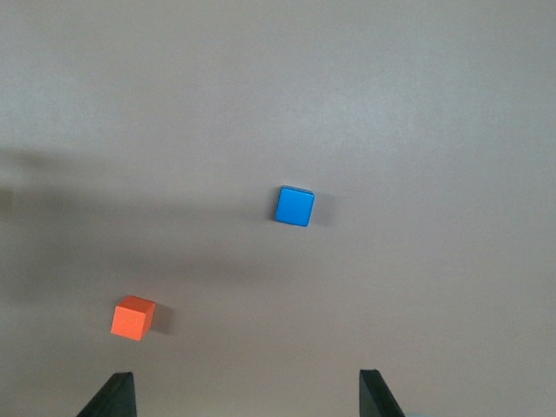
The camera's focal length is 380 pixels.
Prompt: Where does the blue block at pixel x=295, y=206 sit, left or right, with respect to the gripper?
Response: Looks like right.

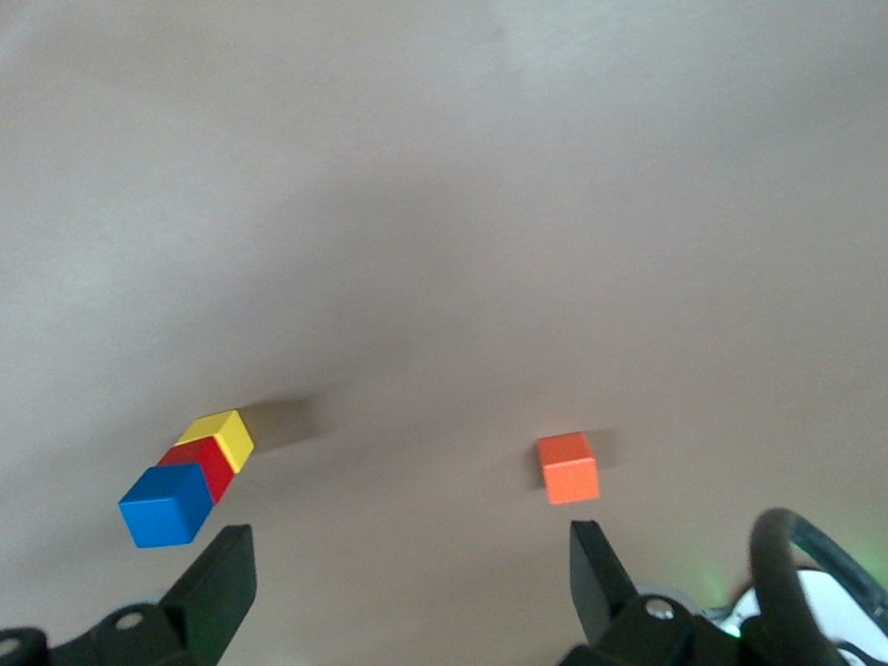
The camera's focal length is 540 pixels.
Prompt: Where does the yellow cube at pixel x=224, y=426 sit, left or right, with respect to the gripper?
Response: Looks like left.

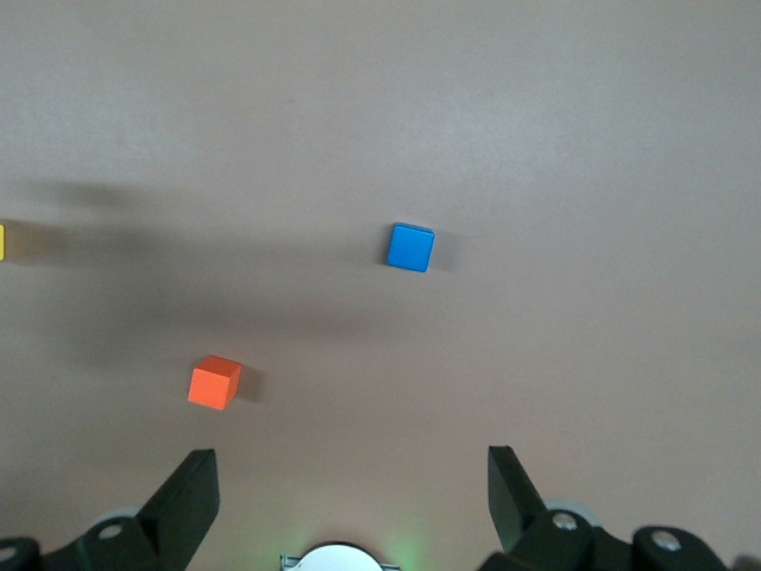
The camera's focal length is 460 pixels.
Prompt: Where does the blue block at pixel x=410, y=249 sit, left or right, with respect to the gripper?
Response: Looks like right.

